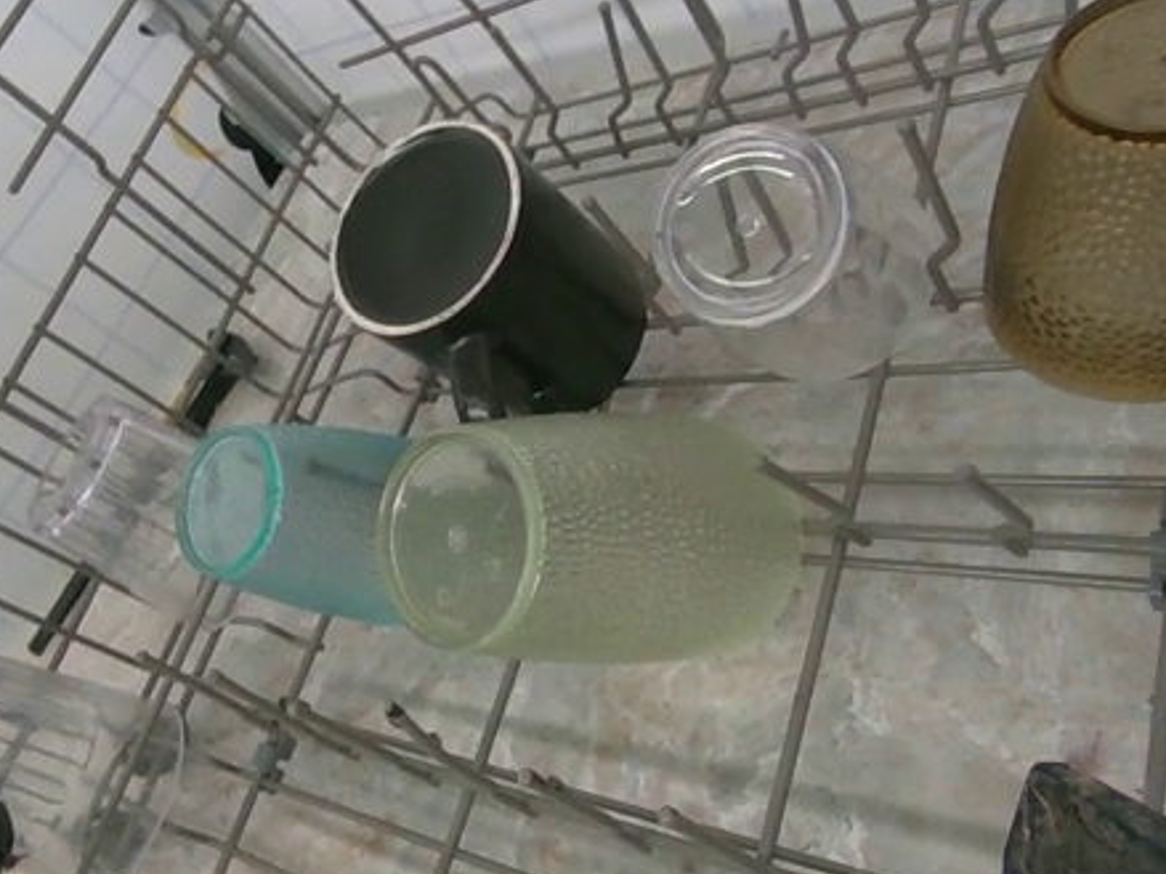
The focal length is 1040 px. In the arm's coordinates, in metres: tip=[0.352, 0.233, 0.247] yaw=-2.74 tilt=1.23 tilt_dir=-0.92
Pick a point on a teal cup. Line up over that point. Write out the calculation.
Teal cup: at (298, 519)
Where the gripper would land: below the image
Offset right in the image ≈ -0.161 m
Offset up in the image ≈ 0.168 m
Image right, in the arm's axes = (cos(yaw), sin(yaw)) = (cos(-2.74), sin(-2.74)) = (-0.920, -0.391)
Image up, in the arm's axes = (-sin(yaw), cos(yaw)) = (0.391, -0.920)
Move = offset right · image right + offset up · image up = -0.161 · (-0.920, -0.391) + 0.168 · (0.391, -0.920) = (0.214, -0.092) m
Goal = tip + move = (0.352, 0.233) + (0.214, -0.092) = (0.566, 0.141) m
Distance to move = √(0.214² + (-0.092)²) = 0.233 m
Lined up before the move (within 0.02 m)? 0.233 ≥ 0.02, so no
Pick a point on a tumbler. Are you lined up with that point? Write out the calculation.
Tumbler: at (1162, 179)
Where the gripper would land: below the image
Offset right in the image ≈ 0.091 m
Offset up in the image ≈ 0.146 m
Image right, in the arm's axes = (cos(yaw), sin(yaw)) = (cos(-2.74), sin(-2.74)) = (-0.920, -0.391)
Image up, in the arm's axes = (-sin(yaw), cos(yaw)) = (0.391, -0.920)
Move = offset right · image right + offset up · image up = 0.091 · (-0.920, -0.391) + 0.146 · (0.391, -0.920) = (-0.027, -0.170) m
Goal = tip + move = (0.352, 0.233) + (-0.027, -0.170) = (0.325, 0.063) m
Distance to move = √((-0.027)² + (-0.170)²) = 0.172 m
Lined up (within 0.02 m)? 0.172 ≥ 0.02, so no
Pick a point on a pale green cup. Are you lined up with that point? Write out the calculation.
Pale green cup: at (590, 537)
Where the gripper would land: below the image
Offset right in the image ≈ -0.051 m
Offset up in the image ≈ 0.114 m
Image right, in the arm's axes = (cos(yaw), sin(yaw)) = (cos(-2.74), sin(-2.74)) = (-0.920, -0.391)
Image up, in the arm's axes = (-sin(yaw), cos(yaw)) = (0.391, -0.920)
Move = offset right · image right + offset up · image up = -0.051 · (-0.920, -0.391) + 0.114 · (0.391, -0.920) = (0.091, -0.085) m
Goal = tip + move = (0.352, 0.233) + (0.091, -0.085) = (0.443, 0.148) m
Distance to move = √(0.091² + (-0.085)²) = 0.125 m
Lined up (within 0.02 m)? 0.125 ≥ 0.02, so no
